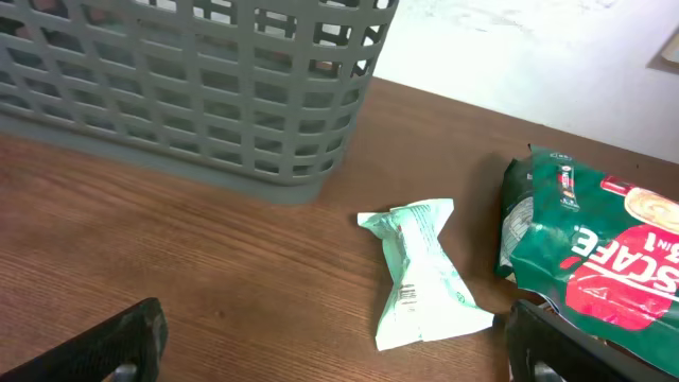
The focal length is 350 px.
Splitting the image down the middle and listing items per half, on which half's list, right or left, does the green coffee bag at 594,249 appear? right
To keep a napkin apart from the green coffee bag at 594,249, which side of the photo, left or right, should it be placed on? left
